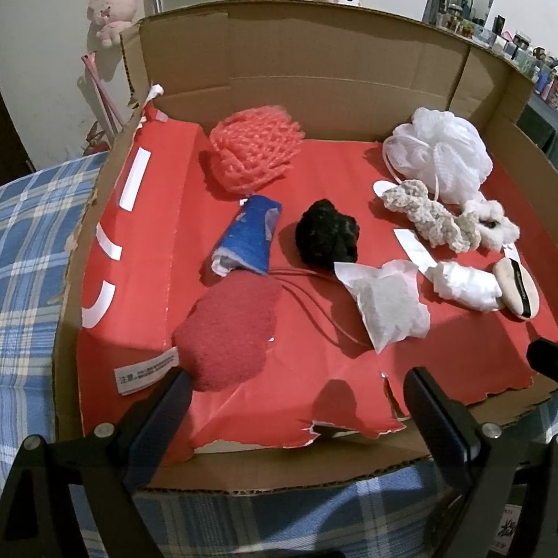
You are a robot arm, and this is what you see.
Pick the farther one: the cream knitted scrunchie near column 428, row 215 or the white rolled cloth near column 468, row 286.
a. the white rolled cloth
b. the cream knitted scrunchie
b.

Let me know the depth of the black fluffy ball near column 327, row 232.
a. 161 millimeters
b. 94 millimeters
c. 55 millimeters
a.

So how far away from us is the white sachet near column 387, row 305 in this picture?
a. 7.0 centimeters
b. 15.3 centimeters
b.

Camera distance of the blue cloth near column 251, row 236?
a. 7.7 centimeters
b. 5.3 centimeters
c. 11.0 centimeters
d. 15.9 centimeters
d.

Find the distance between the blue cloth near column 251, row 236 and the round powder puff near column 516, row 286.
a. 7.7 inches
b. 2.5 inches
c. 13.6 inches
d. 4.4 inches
a.

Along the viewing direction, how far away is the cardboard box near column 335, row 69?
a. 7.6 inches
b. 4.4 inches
a.

